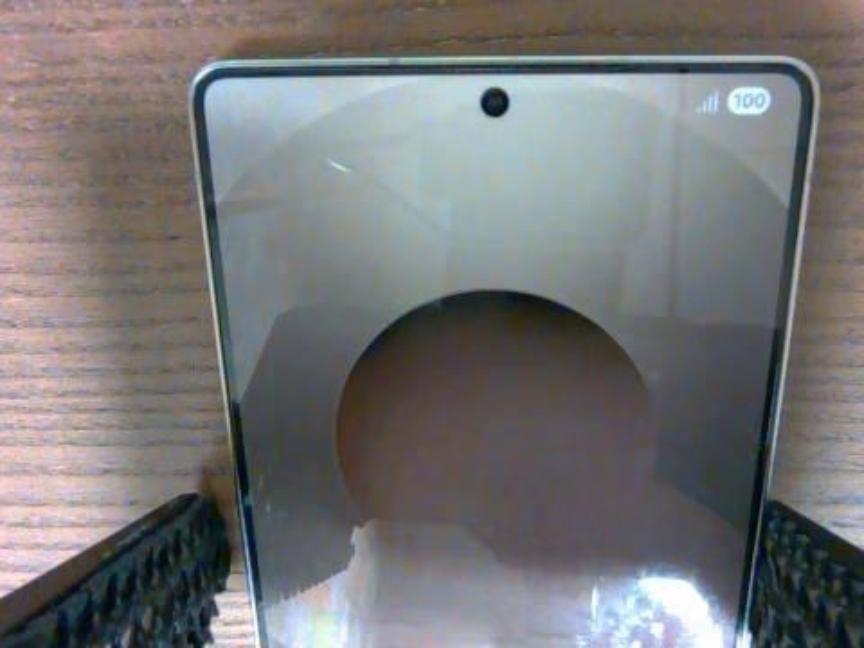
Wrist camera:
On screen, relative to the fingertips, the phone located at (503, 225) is higher.
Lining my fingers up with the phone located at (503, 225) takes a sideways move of 2 millimeters to the right.
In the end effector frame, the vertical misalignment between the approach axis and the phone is 50 millimeters up.
